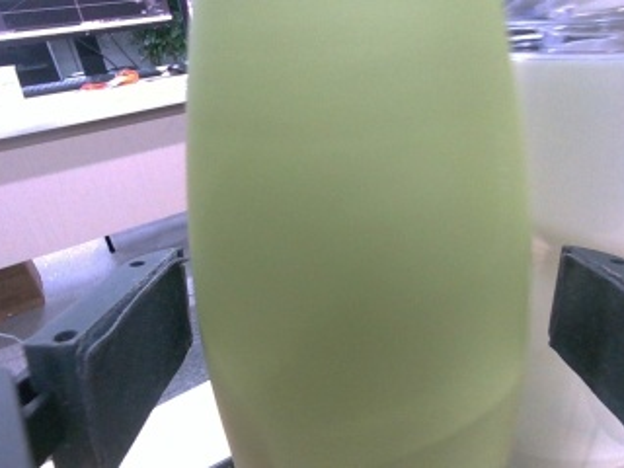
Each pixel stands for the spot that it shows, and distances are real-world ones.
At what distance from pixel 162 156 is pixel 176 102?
0.187m

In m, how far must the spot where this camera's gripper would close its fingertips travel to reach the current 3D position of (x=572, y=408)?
0.094

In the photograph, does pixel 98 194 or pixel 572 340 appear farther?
pixel 98 194

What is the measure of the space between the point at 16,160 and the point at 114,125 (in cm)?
26.6

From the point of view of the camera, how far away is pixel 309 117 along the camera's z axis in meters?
0.071

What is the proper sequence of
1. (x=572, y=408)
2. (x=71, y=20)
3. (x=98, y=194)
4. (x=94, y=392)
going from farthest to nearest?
1. (x=71, y=20)
2. (x=98, y=194)
3. (x=572, y=408)
4. (x=94, y=392)

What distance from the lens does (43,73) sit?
3.478m

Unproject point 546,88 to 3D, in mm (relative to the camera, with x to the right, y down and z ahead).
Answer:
(58, -36, 100)

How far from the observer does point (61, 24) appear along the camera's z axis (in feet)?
4.866

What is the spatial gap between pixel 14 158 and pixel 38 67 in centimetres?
284.5

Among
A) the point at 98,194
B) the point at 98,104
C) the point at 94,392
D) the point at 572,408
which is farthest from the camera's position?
the point at 98,194

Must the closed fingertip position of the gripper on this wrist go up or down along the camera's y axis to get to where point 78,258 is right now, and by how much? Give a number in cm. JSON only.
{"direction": "down", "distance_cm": 10.4}

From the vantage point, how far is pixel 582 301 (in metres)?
0.083

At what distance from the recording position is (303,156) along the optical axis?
2.85 inches

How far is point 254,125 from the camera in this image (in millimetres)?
73

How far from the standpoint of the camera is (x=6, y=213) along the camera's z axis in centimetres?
124.4

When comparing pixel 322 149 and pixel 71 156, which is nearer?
pixel 322 149

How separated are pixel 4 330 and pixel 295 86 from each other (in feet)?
6.213

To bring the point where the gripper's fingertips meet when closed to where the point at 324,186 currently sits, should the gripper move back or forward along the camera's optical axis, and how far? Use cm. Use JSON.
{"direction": "back", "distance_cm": 4.3}

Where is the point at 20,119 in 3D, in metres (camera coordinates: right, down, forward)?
(-0.763, -0.300, 1.153)

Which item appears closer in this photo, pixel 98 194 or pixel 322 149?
pixel 322 149

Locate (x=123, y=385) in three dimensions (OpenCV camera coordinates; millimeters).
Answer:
(-32, 26, 73)

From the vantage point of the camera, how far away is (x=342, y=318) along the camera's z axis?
66mm

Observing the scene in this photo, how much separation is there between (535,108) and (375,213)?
0.070 m

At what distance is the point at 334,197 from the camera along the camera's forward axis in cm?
6.5

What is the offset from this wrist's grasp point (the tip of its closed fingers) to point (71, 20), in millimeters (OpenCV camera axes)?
(-839, -741, 1381)

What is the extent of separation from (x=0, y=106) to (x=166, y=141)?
0.439 metres
